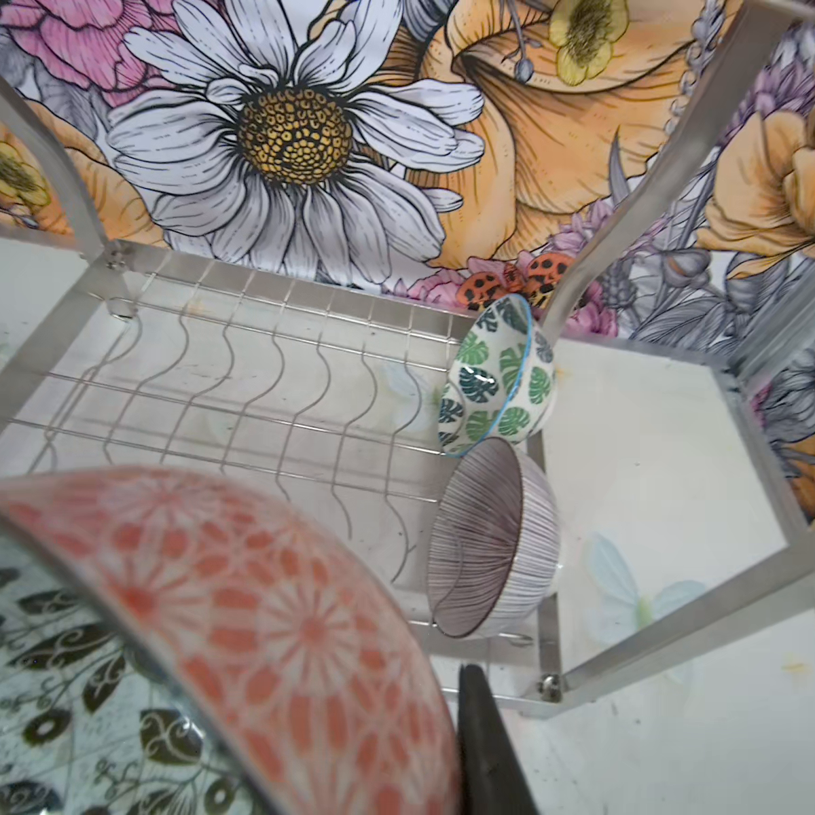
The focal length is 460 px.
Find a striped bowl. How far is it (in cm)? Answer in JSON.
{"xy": [496, 538], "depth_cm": 30.9}
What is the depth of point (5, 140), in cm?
42.5
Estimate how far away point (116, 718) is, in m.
0.113
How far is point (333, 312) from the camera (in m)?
0.399
